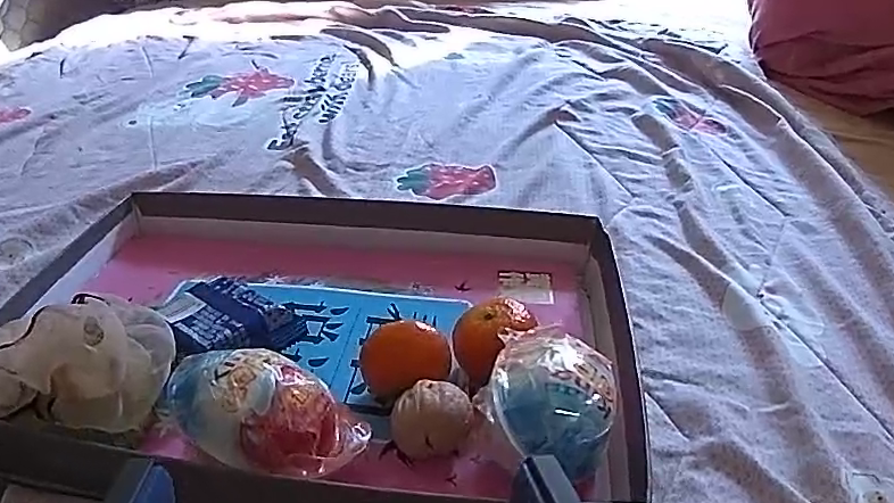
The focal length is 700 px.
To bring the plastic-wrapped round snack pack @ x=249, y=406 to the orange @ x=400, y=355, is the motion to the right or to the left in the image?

right

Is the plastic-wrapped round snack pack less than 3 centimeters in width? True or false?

false

